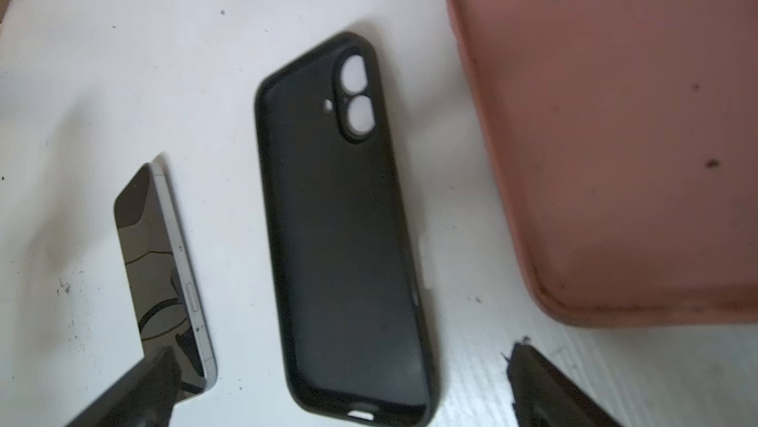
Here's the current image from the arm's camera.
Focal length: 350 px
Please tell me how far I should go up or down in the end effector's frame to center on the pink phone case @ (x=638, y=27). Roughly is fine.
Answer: up by 8 centimetres
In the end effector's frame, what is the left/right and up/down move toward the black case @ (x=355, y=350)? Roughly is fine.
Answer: right by 1 centimetre, down by 5 centimetres
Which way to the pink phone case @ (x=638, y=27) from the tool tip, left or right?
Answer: right
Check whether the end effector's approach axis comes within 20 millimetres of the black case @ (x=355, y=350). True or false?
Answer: false
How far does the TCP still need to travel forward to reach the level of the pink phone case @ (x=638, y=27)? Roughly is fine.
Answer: ~4 centimetres
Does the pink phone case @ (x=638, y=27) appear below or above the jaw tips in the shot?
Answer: above
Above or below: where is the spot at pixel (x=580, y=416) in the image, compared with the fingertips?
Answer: below
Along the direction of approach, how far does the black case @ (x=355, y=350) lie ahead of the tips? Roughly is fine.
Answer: ~4 centimetres
